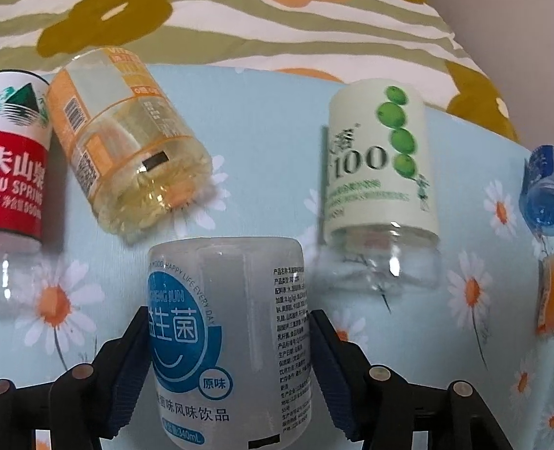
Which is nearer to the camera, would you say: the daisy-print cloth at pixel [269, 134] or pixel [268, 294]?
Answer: pixel [268, 294]
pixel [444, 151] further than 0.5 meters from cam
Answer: No
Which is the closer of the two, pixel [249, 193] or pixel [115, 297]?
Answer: pixel [115, 297]
